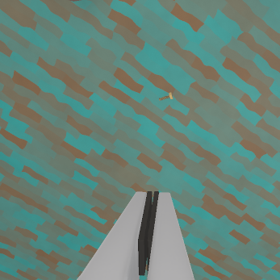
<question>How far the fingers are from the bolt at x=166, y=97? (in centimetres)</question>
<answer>27.0</answer>
